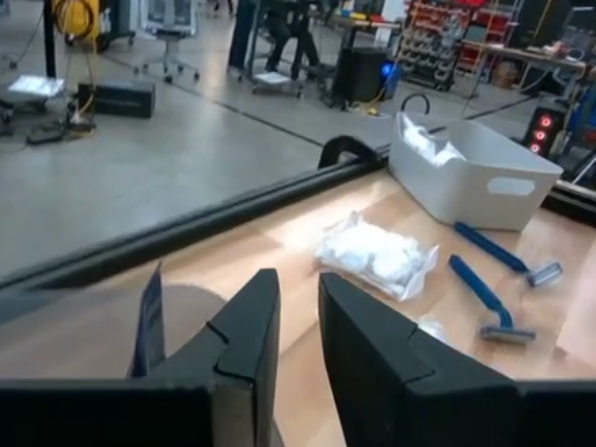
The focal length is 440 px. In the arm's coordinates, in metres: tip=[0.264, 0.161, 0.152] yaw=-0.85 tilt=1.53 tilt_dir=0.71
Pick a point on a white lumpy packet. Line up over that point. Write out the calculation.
White lumpy packet: pixel (372, 252)
Spot straight below the gripper: below the image
Error right in the image ≈ 0.109 m
Error up in the image ≈ 0.249 m
Image right, in the arm's axes = (cos(yaw), sin(yaw)) = (cos(-0.85), sin(-0.85)) = (0.660, -0.751)
Image up, in the arm's axes = (-sin(yaw), cos(yaw)) = (0.751, 0.660)
Move = error right × image right + error up × image up = 0.109 × (0.660, -0.751) + 0.249 × (0.751, 0.660) = (0.259, 0.082) m
New position = tip + move = (0.264, 0.161) + (0.259, 0.082) = (0.523, 0.243) m
Distance to move = √(0.259² + 0.082²) = 0.272 m
Lined up to begin with (within 0.02 m)? 0.272 ≥ 0.02, so no
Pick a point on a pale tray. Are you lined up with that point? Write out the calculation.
Pale tray: pixel (473, 167)
Spot straight below the gripper: below the image
Error right in the image ≈ 0.228 m
Error up in the image ≈ 0.357 m
Image right, in the arm's axes = (cos(yaw), sin(yaw)) = (cos(-0.85), sin(-0.85)) = (0.660, -0.751)
Image up, in the arm's axes = (-sin(yaw), cos(yaw)) = (0.751, 0.660)
Move = error right × image right + error up × image up = 0.228 × (0.660, -0.751) + 0.357 × (0.751, 0.660) = (0.419, 0.064) m
New position = tip + move = (0.264, 0.161) + (0.419, 0.064) = (0.683, 0.225) m
Distance to move = √(0.419² + 0.064²) = 0.424 m
Lined up (within 0.02 m)? 0.424 ≥ 0.02, so no
